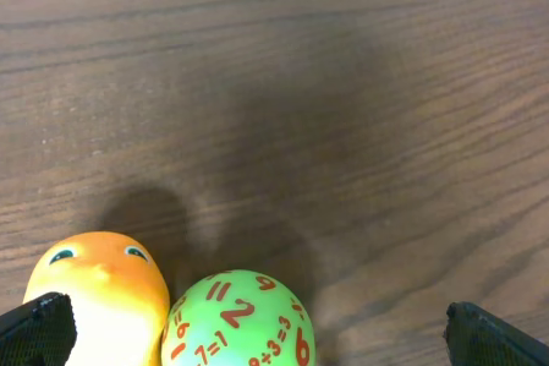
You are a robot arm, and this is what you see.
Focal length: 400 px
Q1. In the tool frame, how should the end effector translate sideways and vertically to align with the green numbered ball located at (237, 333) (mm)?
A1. In gripper coordinates, pointing the fingers straight at the green numbered ball located at (237, 333) calls for a shift of 7 millimetres to the left and 40 millimetres down.

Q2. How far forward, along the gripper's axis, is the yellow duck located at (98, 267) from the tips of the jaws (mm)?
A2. The yellow duck located at (98, 267) is 56 millimetres ahead.

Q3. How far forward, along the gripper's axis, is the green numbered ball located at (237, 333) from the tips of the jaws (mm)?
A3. The green numbered ball located at (237, 333) is 39 millimetres ahead.

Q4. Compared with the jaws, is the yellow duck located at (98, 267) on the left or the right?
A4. left

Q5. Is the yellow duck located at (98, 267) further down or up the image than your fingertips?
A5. The yellow duck located at (98, 267) is further up in the image.

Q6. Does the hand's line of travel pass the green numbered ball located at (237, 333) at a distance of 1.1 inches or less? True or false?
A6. false

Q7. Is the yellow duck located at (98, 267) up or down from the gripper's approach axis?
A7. To aim directly at the yellow duck located at (98, 267), the end effector must shift, in its own frame, down.

